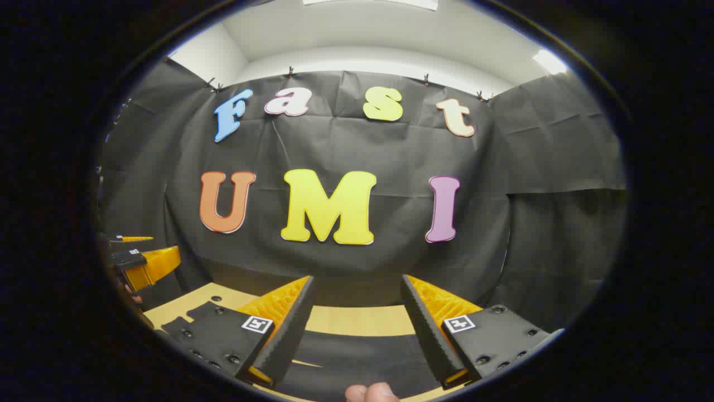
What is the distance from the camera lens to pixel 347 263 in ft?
2.356

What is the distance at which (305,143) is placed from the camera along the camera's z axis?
74.0 centimetres

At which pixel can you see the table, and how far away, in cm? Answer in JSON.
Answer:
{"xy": [357, 319], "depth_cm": 56.8}

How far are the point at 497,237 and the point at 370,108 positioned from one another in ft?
3.544

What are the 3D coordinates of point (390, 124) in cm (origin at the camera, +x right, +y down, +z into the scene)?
(16.4, -46.6, 82.0)

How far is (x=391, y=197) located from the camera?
0.771 metres

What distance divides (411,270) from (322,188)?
581mm

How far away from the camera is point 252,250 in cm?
66.6

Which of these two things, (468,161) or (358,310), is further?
(468,161)

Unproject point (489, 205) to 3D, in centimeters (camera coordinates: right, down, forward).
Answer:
(75.1, -0.2, 83.2)

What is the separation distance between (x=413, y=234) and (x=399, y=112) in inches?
28.31

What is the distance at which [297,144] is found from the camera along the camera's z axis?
0.736m

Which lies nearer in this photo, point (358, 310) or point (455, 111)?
point (358, 310)

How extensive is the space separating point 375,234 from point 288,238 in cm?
36.6

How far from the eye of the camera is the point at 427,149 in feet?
2.707

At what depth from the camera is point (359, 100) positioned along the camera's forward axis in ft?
2.703

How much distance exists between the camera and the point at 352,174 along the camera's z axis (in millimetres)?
751
